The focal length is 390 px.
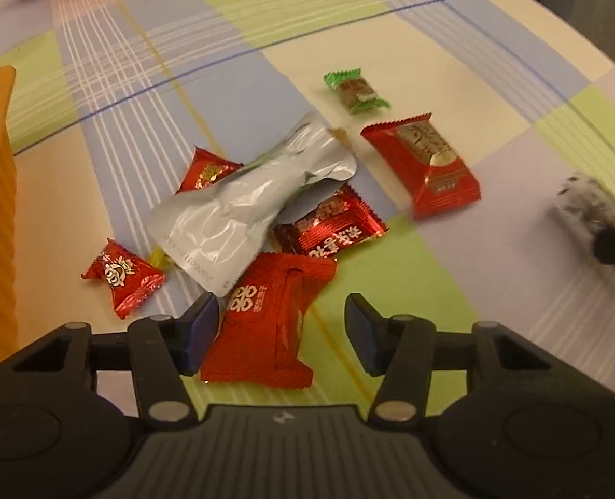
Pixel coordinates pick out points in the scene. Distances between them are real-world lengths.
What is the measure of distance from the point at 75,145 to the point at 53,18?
23.2 centimetres

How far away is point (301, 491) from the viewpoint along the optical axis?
4.5 cm

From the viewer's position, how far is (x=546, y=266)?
0.646 feet

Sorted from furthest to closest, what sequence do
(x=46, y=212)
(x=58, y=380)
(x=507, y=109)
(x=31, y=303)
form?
1. (x=507, y=109)
2. (x=46, y=212)
3. (x=31, y=303)
4. (x=58, y=380)

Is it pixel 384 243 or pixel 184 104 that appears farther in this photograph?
pixel 184 104

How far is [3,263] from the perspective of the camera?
15.5 cm

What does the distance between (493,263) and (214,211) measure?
0.15m

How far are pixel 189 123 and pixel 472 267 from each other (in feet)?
0.63

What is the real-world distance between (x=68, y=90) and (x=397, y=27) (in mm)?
287

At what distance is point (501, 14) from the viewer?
33.1 centimetres

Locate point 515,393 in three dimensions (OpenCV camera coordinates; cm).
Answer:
(4.1, 2.9, 6.5)

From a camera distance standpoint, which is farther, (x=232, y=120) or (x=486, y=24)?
(x=486, y=24)

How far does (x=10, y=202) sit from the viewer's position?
0.18m

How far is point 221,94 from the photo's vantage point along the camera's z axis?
0.803 ft

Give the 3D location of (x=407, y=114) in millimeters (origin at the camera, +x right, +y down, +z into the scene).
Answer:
(69, -90, 245)

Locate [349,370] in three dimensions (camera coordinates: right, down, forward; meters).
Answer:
(0.020, 0.055, 0.169)

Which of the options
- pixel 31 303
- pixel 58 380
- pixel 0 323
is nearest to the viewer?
pixel 58 380

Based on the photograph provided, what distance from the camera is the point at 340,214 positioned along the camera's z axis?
190 mm

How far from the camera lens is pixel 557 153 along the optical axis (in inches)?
9.43

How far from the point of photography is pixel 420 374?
7.7 cm

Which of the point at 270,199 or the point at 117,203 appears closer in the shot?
the point at 270,199

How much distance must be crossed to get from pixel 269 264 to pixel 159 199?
0.263ft

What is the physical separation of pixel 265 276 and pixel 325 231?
37 mm
